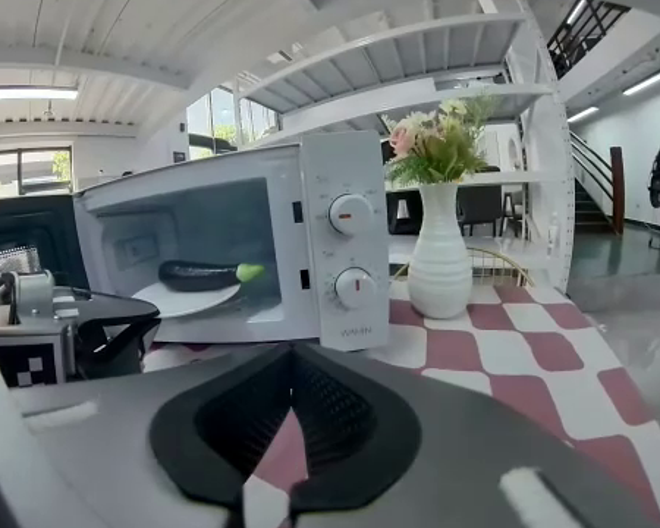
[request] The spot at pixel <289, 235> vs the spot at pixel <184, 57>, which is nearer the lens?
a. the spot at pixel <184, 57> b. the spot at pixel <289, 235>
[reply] b
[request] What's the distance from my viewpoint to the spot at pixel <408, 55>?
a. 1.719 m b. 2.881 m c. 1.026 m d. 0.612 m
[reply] c
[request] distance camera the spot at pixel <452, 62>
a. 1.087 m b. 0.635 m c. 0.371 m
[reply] a
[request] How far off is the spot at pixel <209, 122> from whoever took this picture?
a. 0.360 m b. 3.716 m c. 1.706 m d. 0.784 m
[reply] b
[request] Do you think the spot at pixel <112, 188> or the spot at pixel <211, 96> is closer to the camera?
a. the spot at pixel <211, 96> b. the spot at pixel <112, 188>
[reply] b
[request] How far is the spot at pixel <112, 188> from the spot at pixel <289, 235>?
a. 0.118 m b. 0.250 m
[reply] b
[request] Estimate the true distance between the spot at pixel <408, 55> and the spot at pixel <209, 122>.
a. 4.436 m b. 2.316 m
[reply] a
